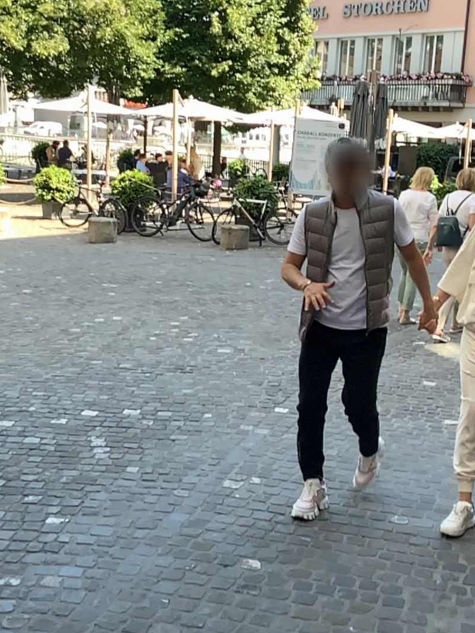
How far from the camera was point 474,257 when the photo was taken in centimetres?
428

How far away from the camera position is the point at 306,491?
4.28 m

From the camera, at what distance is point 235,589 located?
3613 mm

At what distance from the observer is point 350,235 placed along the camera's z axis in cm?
418

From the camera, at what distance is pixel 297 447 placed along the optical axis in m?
4.43

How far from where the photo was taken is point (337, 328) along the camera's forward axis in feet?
13.9

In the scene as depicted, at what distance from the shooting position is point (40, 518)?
13.9 ft
